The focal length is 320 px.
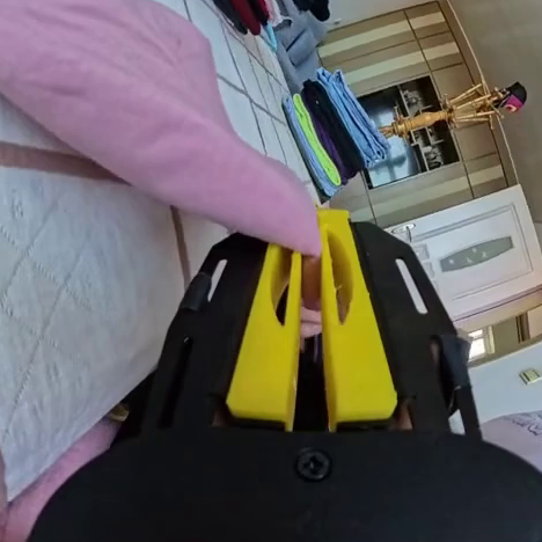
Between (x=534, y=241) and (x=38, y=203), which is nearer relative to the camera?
(x=38, y=203)

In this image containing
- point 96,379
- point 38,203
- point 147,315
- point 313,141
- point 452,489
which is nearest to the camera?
point 452,489

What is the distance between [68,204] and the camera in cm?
17.5

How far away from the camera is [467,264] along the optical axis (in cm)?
253.5

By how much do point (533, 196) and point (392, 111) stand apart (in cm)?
222.4

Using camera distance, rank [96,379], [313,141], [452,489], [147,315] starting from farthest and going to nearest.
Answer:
1. [313,141]
2. [147,315]
3. [96,379]
4. [452,489]

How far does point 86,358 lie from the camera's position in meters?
0.17

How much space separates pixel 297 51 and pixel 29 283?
3947 mm

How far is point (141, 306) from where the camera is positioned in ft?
0.76

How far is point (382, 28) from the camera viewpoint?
342.8cm

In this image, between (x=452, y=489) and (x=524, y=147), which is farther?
(x=524, y=147)

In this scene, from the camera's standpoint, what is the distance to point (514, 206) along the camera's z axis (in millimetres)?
2326

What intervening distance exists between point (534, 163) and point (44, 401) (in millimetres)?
4374

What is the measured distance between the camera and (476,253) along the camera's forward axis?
249.6cm

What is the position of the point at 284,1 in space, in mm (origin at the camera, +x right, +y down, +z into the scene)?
(20, -638, 600)

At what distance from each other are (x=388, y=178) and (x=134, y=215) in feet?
14.30

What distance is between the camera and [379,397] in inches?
2.64

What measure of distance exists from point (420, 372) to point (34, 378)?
17.0cm

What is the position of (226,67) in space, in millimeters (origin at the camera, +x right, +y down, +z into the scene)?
(-95, -389, 546)

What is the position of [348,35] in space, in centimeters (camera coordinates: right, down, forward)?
(103.1, -321.6, 359.1)

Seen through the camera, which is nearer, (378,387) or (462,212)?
(378,387)

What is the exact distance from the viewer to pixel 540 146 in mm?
2619

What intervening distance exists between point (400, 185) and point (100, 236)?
171.66 inches
